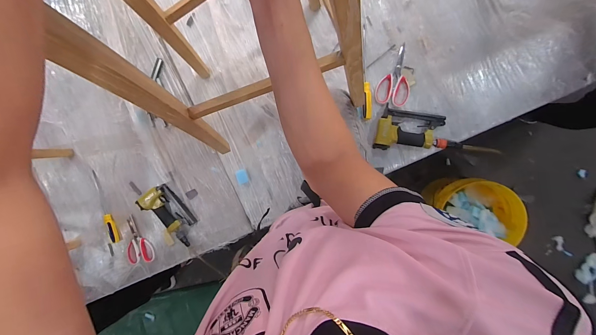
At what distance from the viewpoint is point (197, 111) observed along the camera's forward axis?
0.58 m

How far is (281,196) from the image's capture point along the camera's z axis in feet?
2.91

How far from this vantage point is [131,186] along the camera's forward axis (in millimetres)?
971

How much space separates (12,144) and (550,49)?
3.659ft

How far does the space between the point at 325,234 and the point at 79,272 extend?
119.6 centimetres

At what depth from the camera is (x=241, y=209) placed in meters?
0.91

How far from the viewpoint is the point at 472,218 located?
1104 mm

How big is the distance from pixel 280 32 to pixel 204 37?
0.70 metres

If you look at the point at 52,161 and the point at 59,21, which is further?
the point at 52,161

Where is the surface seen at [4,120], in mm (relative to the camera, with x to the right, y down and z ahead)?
(-181, -29, 160)

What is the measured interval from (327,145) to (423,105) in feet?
1.95

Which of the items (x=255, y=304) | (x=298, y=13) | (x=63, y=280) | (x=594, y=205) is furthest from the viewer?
(x=594, y=205)

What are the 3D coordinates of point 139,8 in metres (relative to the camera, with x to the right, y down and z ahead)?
(-0.363, -0.364, 0.593)

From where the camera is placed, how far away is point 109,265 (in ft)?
3.30

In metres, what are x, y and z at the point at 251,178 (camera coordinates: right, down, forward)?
(-0.160, 0.039, 0.890)

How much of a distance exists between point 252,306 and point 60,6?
130.0 cm

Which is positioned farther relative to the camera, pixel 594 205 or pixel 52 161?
pixel 594 205

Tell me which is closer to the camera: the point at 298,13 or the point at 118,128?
the point at 298,13

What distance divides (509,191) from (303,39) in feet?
3.64

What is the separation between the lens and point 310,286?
0.25 metres

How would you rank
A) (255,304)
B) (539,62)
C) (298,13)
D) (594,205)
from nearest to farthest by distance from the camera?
(255,304), (298,13), (539,62), (594,205)

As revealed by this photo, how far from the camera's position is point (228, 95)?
0.56 m

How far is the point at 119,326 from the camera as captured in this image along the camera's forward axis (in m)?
1.84
